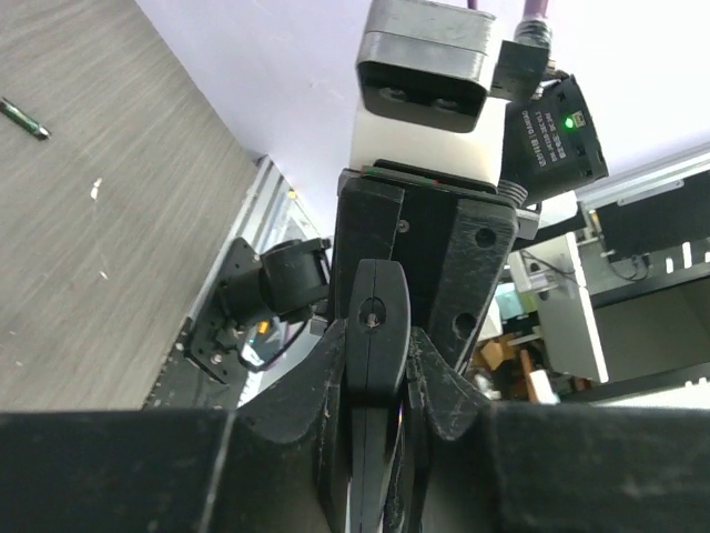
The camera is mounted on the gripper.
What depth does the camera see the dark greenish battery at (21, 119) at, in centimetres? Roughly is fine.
43 centimetres.

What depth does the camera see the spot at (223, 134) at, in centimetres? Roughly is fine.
71 centimetres.

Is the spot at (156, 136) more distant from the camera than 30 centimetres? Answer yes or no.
Yes.

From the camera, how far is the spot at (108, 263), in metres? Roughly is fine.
0.46 metres.

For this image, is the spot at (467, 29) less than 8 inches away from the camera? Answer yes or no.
Yes.

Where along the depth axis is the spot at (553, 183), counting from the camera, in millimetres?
239 millimetres.

